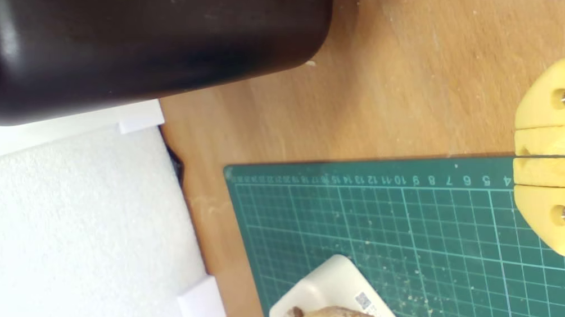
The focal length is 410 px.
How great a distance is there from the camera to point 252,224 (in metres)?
0.569

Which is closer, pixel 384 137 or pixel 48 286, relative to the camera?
pixel 384 137

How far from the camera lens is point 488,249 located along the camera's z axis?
34.1cm

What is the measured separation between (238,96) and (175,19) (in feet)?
0.852

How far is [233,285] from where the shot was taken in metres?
0.659

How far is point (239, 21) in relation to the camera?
29.0cm

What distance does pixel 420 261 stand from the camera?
391 mm

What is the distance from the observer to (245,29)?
0.970 ft

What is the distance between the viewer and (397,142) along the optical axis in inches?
14.85

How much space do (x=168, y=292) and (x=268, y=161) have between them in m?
0.296

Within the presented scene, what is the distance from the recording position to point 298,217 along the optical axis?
0.498 meters

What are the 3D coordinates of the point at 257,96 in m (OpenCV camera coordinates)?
(-0.030, -0.074, 0.493)

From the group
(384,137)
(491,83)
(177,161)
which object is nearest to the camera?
(491,83)

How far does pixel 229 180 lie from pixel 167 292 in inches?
8.59

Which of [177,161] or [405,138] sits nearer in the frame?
[405,138]

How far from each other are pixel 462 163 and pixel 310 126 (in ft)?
0.536

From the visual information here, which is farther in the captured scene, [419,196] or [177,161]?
[177,161]

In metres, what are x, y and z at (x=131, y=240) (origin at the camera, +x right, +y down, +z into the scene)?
(-0.224, 0.122, 0.617)

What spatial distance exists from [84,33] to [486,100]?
27.5 cm

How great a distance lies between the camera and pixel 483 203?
0.334 meters

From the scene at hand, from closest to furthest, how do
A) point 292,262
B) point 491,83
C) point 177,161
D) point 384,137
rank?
point 491,83, point 384,137, point 292,262, point 177,161

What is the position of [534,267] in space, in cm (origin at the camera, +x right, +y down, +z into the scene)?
(19.3, 8.4, 31.9)

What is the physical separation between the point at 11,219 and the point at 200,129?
26.0cm
